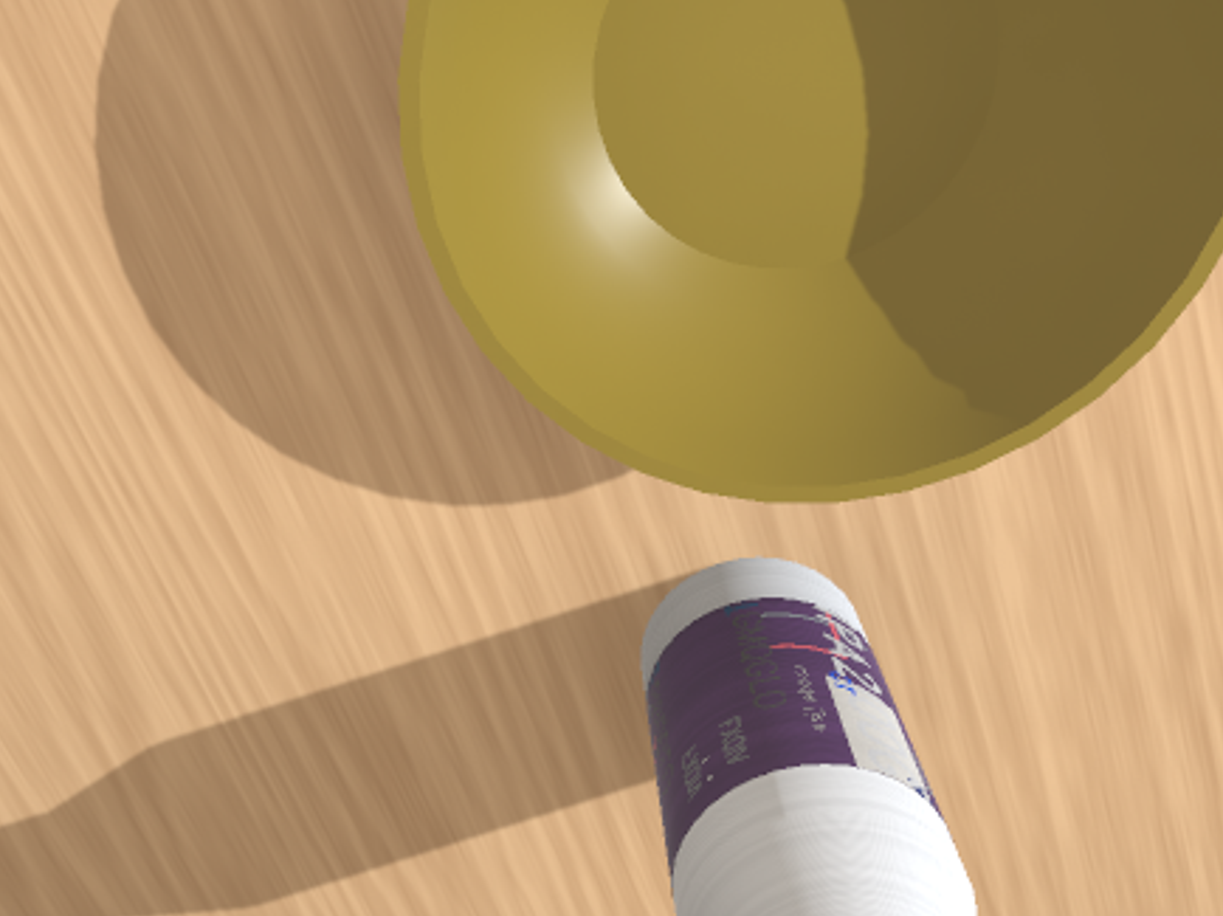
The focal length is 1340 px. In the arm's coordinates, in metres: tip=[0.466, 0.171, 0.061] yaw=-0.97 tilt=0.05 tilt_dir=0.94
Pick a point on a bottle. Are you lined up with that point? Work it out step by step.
Bottle: pixel (807, 838)
Where the gripper would land: (513, 189)
Gap right in the picture ≈ 0.043 m
Gap up in the picture ≈ -0.079 m
Picture right, in the arm's axes = (cos(yaw), sin(yaw)) = (cos(-0.97), sin(-0.97)) = (0.565, -0.825)
Picture up, in the arm's axes = (-sin(yaw), cos(yaw)) = (0.825, 0.565)
Move = gap right * picture right + gap up * picture up = 0.043 * (0.565, -0.825) + (-0.079) * (0.825, 0.565) = (-0.041, -0.080) m
New position = tip + move = (0.466, 0.171) + (-0.041, -0.080) = (0.425, 0.091) m
Length of the move = sqrt((-0.041)^2 + (-0.080)^2) = 0.090 m
Lined up (within 0.02 m)? 0.090 >= 0.02, so no
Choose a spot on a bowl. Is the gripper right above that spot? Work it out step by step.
Bowl: pixel (841, 91)
Where the gripper would land: (513, 189)
Gap right in the picture ≈ 0.054 m
Gap up in the picture ≈ 0.013 m
Picture right, in the arm's axes = (cos(yaw), sin(yaw)) = (cos(-0.97), sin(-0.97)) = (0.565, -0.825)
Picture up, in the arm's axes = (-sin(yaw), cos(yaw)) = (0.825, 0.565)
Move = gap right * picture right + gap up * picture up = 0.054 * (0.565, -0.825) + 0.013 * (0.825, 0.565) = (0.041, -0.037) m
New position = tip + move = (0.466, 0.171) + (0.041, -0.037) = (0.507, 0.134) m
Length of the move = sqrt(0.041^2 + (-0.037)^2) = 0.055 m
Lined up (within 0.02 m)? 0.055 >= 0.02, so no
